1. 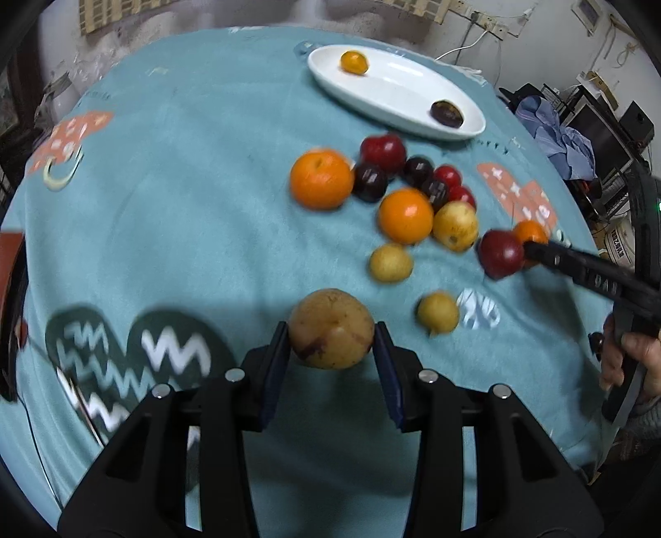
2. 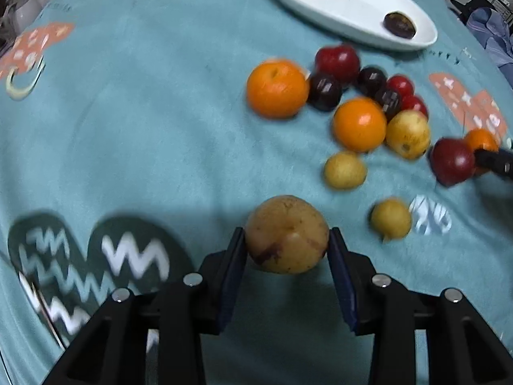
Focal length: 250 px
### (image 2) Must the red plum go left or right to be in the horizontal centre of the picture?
left

